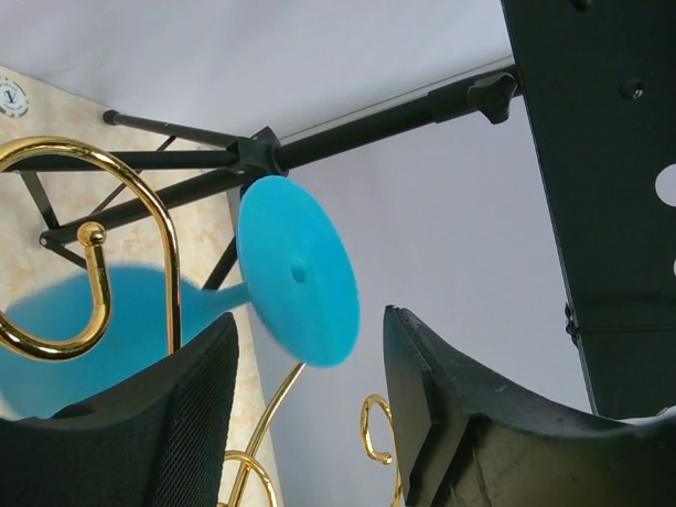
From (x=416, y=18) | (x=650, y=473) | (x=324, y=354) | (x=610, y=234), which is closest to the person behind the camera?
(x=650, y=473)

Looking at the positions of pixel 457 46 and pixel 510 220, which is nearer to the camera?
pixel 457 46

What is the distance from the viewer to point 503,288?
0.713m

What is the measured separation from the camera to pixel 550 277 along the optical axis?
69.2 cm

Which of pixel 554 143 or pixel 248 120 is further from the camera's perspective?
pixel 248 120

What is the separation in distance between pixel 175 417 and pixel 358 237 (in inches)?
28.39

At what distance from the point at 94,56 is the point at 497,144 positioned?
21.60 inches

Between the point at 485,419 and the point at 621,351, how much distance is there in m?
0.224

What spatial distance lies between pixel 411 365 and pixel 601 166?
0.203 metres

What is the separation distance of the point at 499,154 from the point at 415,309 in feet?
0.871

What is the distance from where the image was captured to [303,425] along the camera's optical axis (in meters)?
0.817

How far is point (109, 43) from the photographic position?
1.564 feet

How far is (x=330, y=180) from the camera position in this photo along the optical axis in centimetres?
81.1

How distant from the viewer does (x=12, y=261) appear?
424 mm

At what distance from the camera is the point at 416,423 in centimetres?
10.0

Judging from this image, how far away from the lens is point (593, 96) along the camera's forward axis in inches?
9.95

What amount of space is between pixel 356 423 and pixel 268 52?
0.577m

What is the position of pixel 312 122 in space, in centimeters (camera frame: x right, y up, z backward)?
(-4.2, 21.4, -78.2)

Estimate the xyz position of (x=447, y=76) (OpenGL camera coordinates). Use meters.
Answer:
(0.163, 0.265, -0.722)

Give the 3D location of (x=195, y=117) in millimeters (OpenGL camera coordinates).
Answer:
(-203, 194, -669)

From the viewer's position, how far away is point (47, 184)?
47.8 cm

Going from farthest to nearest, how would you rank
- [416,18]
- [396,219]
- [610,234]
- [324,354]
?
[396,219] > [416,18] > [610,234] > [324,354]

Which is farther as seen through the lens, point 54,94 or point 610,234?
point 54,94
